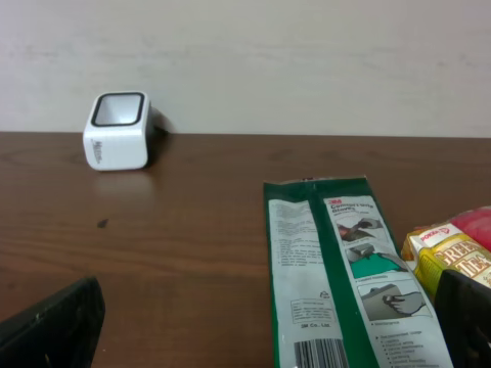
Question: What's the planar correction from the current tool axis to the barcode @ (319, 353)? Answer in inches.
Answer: right: 1.6 in, then down: 5.6 in

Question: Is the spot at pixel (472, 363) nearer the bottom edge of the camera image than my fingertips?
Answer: yes

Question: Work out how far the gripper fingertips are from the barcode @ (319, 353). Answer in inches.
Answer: 6.9 in

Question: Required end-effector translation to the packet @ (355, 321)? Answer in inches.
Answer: right: 2.9 in, then down: 5.4 in, then forward: 4.8 in

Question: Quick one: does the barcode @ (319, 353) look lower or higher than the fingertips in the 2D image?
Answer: lower

